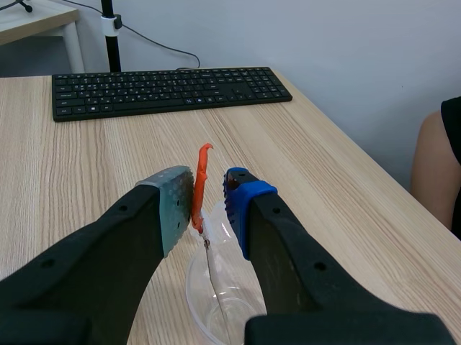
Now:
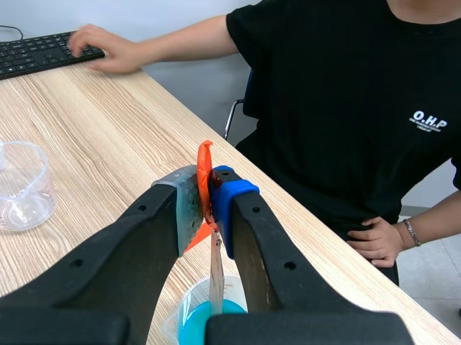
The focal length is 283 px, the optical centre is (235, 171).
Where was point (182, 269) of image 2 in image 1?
out of view
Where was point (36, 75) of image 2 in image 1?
[222, 110]
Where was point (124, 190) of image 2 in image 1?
hidden
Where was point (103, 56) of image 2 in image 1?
[290, 100]
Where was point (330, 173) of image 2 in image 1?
out of view
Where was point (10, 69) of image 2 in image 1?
[199, 100]
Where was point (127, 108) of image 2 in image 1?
[330, 175]
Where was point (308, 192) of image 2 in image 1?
out of view
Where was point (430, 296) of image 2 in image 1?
out of view
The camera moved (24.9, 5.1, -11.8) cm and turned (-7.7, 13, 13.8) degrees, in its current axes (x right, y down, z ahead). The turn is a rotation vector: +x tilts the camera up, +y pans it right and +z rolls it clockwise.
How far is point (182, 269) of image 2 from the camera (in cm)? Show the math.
In image 1: out of view, so can't triangulate
Depth by eye: about 36.5 cm
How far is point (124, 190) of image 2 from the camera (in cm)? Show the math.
In image 1: hidden, so can't triangulate
Depth by eye: about 43.2 cm
